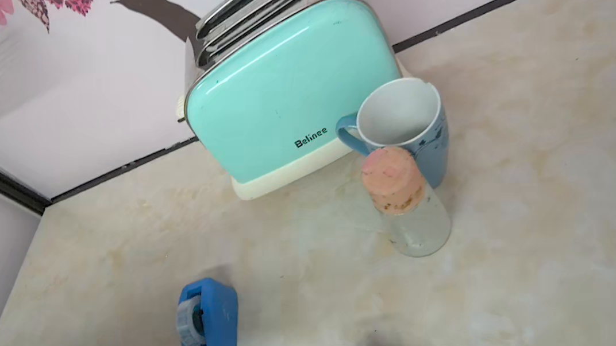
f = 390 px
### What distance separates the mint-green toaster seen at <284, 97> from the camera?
It's roughly 44.5 cm from the lens.

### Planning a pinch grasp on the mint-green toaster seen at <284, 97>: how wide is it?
24.0 cm

